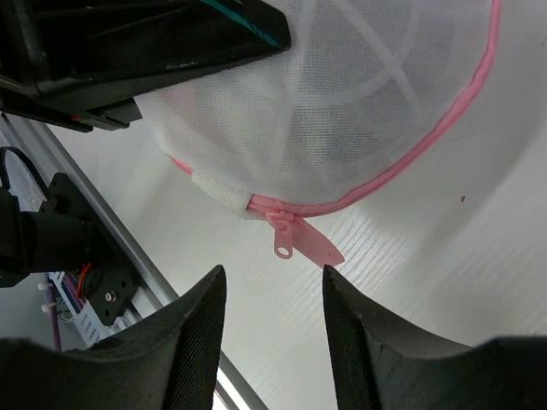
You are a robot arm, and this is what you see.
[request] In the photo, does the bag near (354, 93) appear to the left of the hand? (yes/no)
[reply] no
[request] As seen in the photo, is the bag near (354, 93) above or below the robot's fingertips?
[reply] above
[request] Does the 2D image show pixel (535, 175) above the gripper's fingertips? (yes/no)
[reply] yes
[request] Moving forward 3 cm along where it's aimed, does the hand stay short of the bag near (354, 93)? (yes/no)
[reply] yes
